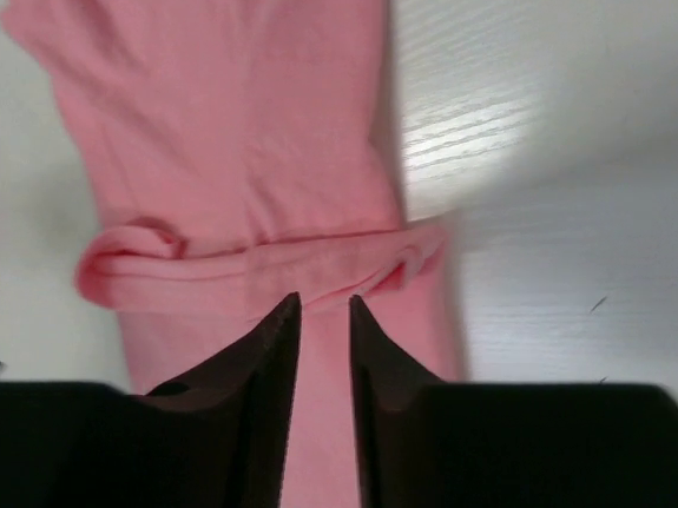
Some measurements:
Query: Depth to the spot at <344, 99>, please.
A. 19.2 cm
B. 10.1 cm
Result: A
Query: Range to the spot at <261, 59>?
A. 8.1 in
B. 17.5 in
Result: A
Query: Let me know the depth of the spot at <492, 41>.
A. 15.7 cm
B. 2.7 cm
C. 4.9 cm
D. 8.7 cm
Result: A
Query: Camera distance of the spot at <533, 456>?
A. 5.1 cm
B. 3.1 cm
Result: B
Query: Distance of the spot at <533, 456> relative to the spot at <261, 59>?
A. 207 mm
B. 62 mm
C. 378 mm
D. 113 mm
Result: A
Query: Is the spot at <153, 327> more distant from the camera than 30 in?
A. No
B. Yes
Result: A
